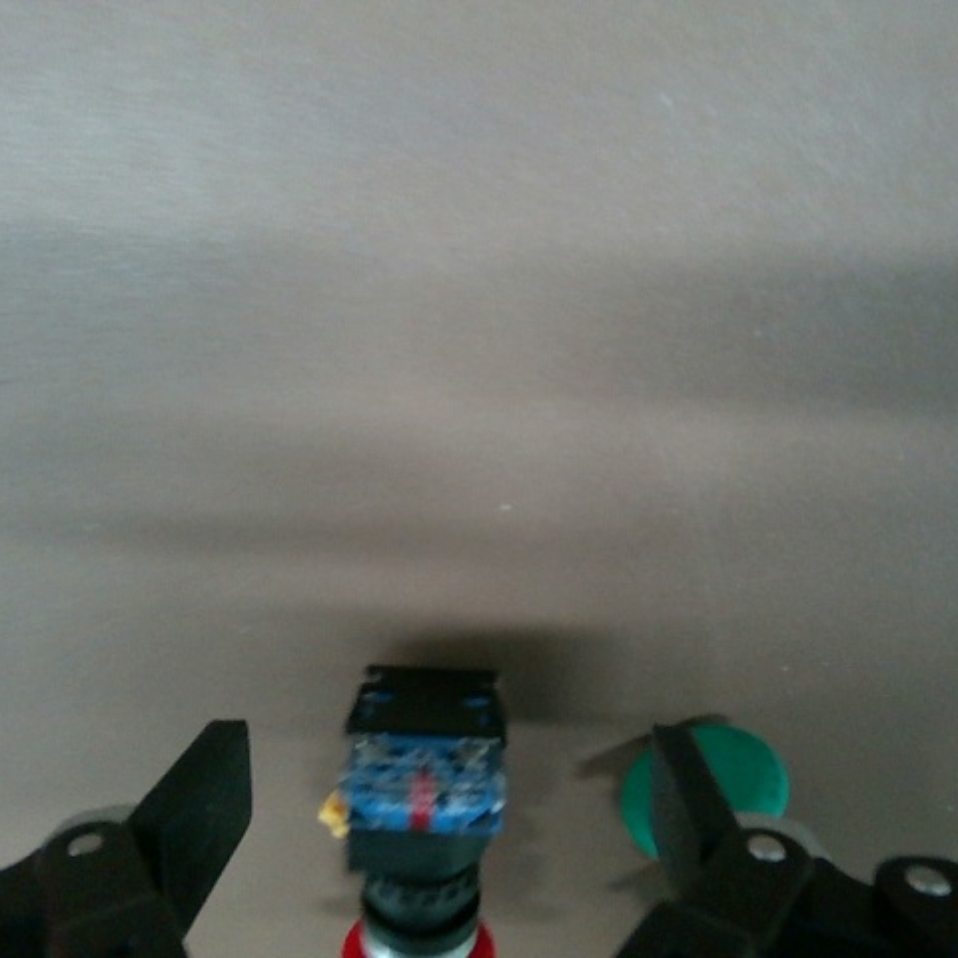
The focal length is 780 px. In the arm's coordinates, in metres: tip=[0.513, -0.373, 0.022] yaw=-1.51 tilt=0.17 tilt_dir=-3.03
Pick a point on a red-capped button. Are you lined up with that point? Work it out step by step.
Red-capped button: pixel (428, 791)
Spot straight below the gripper: (451, 774)
Error right in the picture ≈ -0.005 m
Error up in the picture ≈ -0.004 m
Picture right, in the arm's axes = (cos(yaw), sin(yaw)) = (cos(-1.51), sin(-1.51)) = (0.061, -0.998)
Picture up, in the arm's axes = (-sin(yaw), cos(yaw)) = (0.998, 0.061)
Move = error right × picture right + error up × picture up = -0.005 × (0.061, -0.998) + (-0.004) × (0.998, 0.061) = (-0.004, 0.005) m
New position = tip + move = (0.513, -0.373) + (-0.004, 0.005) = (0.509, -0.368) m
Distance to move = √((-0.004)² + 0.005²) = 0.006 m
Lined up (within 0.02 m)? 0.006 < 0.02, so yes
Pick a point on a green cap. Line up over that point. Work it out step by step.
Green cap: pixel (747, 769)
Spot straight below the gripper: (451, 774)
Error right in the picture ≈ 0.068 m
Error up in the picture ≈ -0.007 m
Picture right, in the arm's axes = (cos(yaw), sin(yaw)) = (cos(-1.51), sin(-1.51)) = (0.061, -0.998)
Picture up, in the arm's axes = (-sin(yaw), cos(yaw)) = (0.998, 0.061)
Move = error right × picture right + error up × picture up = 0.068 × (0.061, -0.998) + (-0.007) × (0.998, 0.061) = (-0.003, -0.068) m
New position = tip + move = (0.513, -0.373) + (-0.003, -0.068) = (0.510, -0.441) m
Distance to move = √((-0.003)² + (-0.068)²) = 0.068 m
Lined up before the move (within 0.02 m)? 0.068 ≥ 0.02, so no
